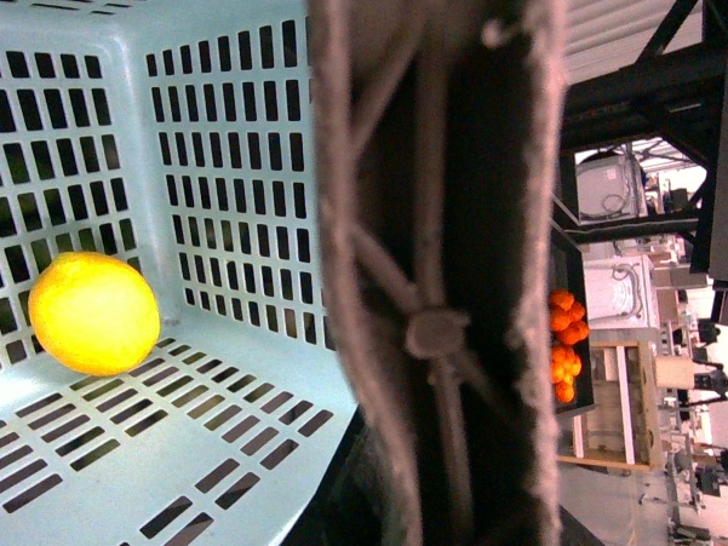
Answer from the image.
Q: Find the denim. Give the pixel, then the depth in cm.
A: The camera can't see the denim from here.
